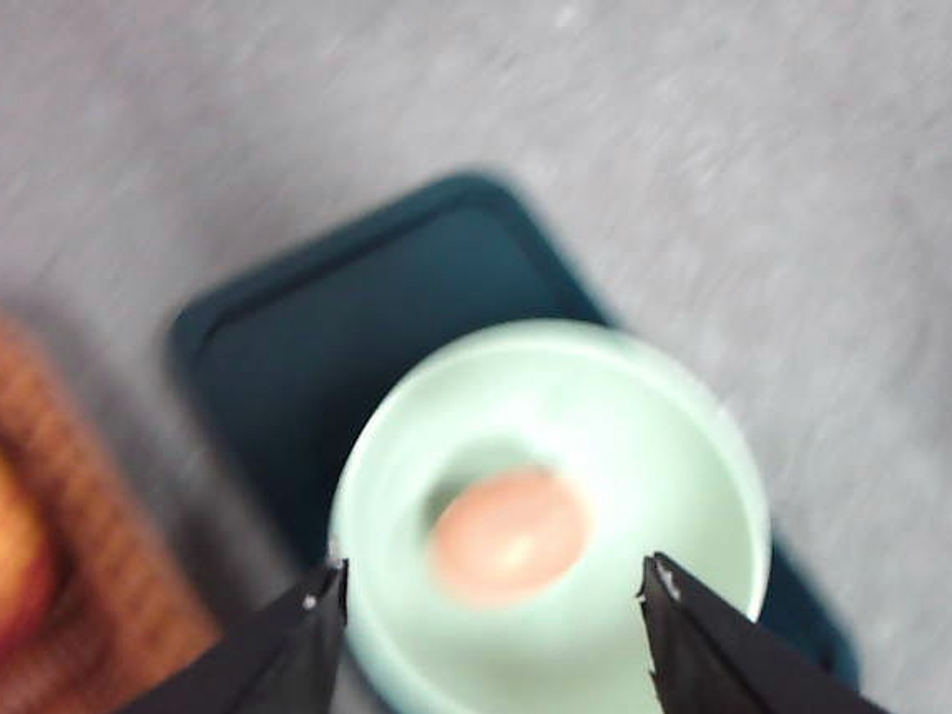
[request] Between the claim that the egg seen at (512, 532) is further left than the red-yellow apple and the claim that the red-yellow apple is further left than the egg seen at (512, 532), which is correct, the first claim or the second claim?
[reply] The second claim
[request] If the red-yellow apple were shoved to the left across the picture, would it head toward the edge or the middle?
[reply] The edge
